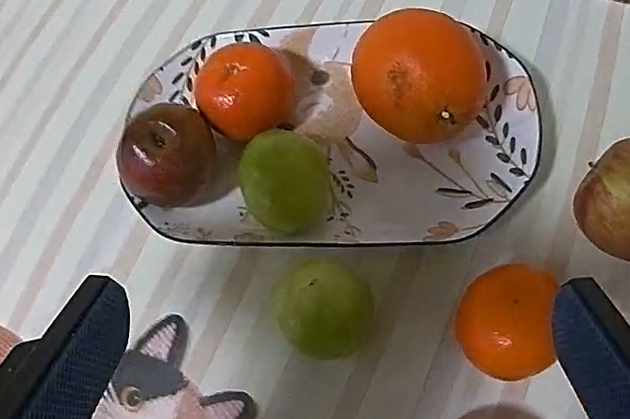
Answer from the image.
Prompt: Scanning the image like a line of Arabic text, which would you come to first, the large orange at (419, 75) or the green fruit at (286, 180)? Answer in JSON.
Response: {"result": "the large orange"}

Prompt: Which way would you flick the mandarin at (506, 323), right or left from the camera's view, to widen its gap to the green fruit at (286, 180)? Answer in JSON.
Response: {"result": "right"}

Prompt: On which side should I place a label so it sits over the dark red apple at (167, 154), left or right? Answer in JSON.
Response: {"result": "left"}

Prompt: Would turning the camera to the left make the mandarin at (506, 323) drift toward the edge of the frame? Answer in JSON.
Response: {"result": "yes"}

